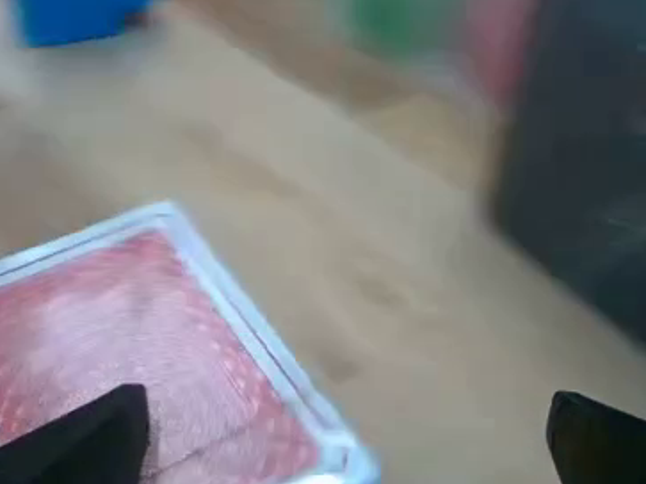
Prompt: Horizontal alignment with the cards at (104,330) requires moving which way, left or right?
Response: Left.

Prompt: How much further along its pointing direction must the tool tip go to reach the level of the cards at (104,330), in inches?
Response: Approximately 0.7 in.

